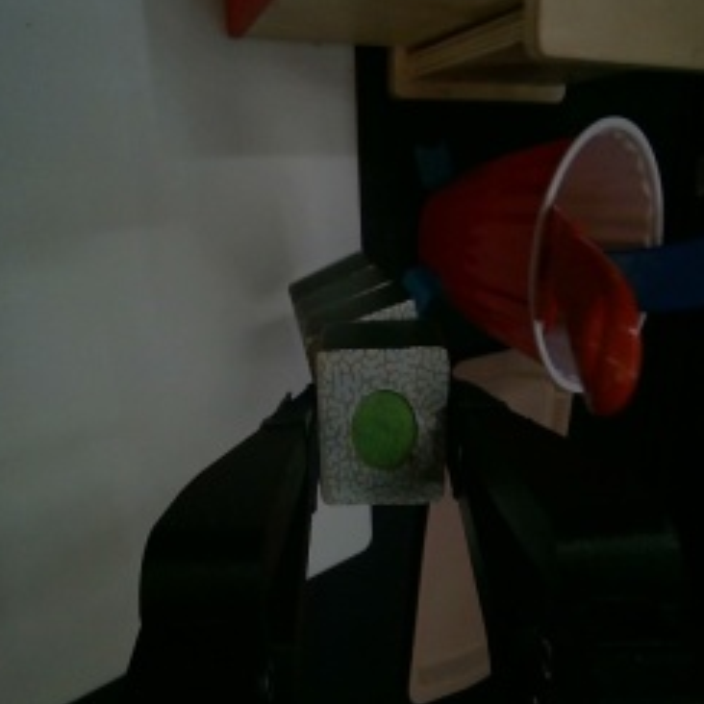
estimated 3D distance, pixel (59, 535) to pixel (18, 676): 5 cm
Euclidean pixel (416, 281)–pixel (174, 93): 15 cm
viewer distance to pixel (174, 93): 20 cm
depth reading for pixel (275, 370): 25 cm
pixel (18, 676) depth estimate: 21 cm
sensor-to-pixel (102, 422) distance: 21 cm
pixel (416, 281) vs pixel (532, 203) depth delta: 6 cm
